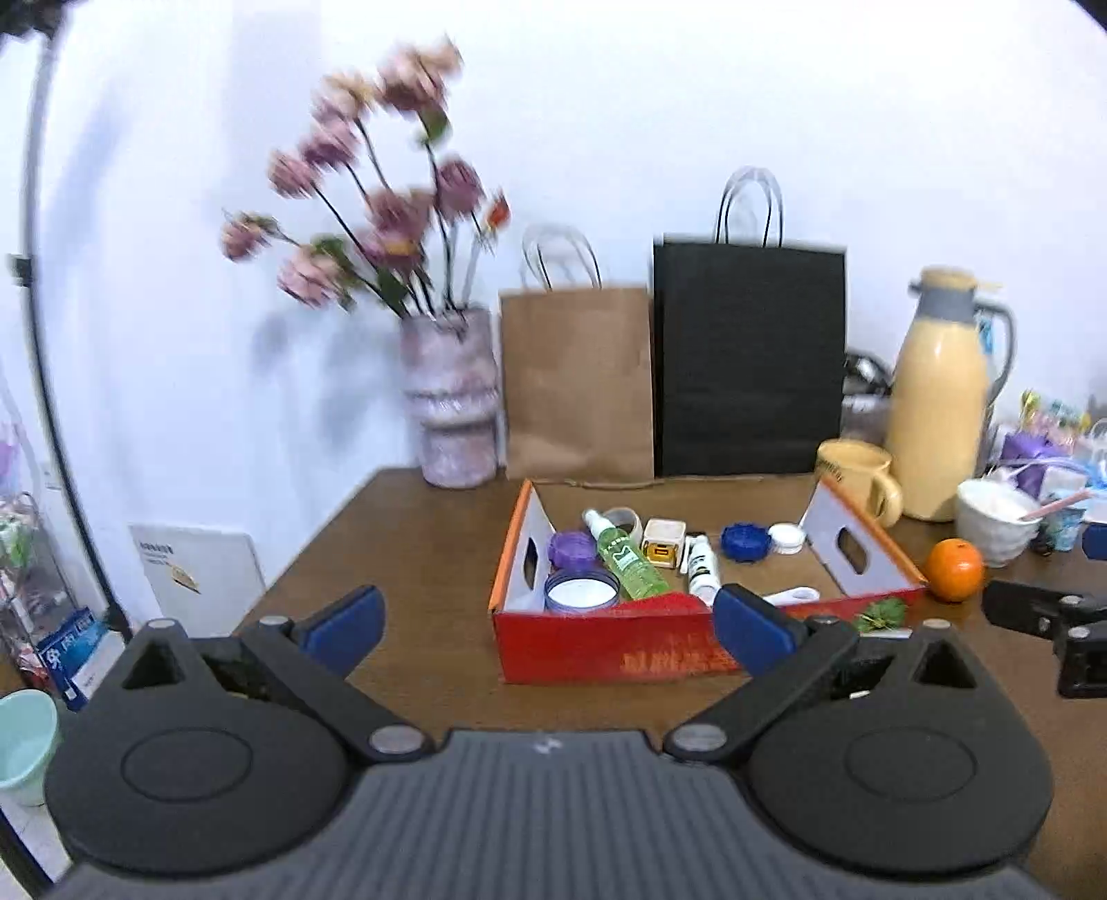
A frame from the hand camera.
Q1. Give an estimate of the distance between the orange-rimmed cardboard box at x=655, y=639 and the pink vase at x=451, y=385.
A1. 43.6 centimeters

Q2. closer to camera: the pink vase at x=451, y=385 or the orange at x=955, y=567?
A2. the orange

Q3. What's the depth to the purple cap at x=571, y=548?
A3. 50.4 centimeters

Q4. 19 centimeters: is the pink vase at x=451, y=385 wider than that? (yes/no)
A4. no

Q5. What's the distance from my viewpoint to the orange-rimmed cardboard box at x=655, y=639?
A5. 33.4 centimeters

